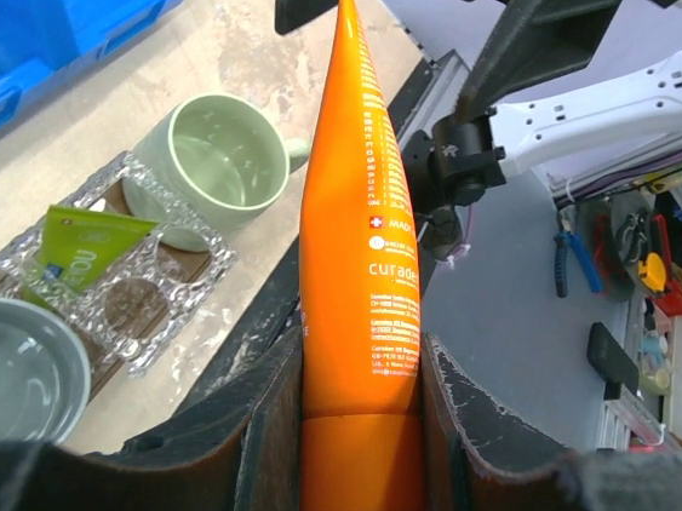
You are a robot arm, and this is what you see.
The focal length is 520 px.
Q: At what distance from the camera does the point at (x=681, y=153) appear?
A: about 70 cm
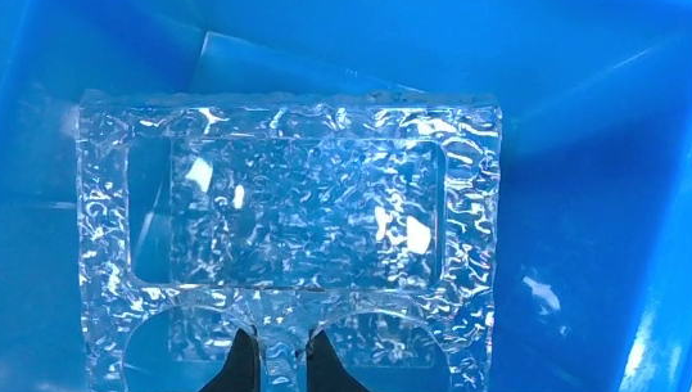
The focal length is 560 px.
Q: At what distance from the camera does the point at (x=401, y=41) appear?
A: about 17 cm
